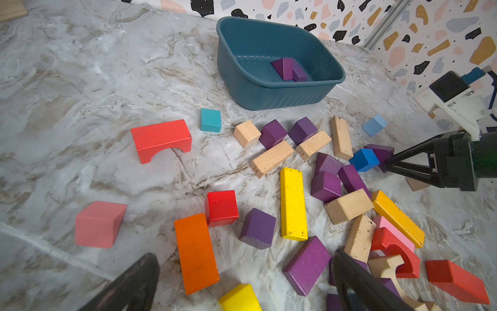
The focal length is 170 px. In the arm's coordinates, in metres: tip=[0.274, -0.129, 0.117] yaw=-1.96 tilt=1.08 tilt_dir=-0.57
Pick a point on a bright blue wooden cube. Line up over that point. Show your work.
Bright blue wooden cube: pixel (363, 160)
Spot straight below the gripper: (220, 267)
Offset right in the image: about 0.235 m
Offset up in the image: about 0.150 m
Image right, in the arm's axes = (cos(yaw), sin(yaw)) = (cos(-1.96), sin(-1.96)) = (-0.379, -0.925)
Image up, in the arm's axes = (-sin(yaw), cos(yaw)) = (0.925, -0.379)
Move = offset right * image right + offset up * image up = 0.235 * (-0.379, -0.925) + 0.150 * (0.925, -0.379) = (0.050, -0.274) m
Goal = tip + move = (0.274, -0.129) + (0.050, -0.274) = (0.324, -0.403) m
Length of the move = sqrt(0.050^2 + (-0.274)^2) = 0.279 m
Lined up to begin with (within 0.02 m)? 0.279 >= 0.02, so no
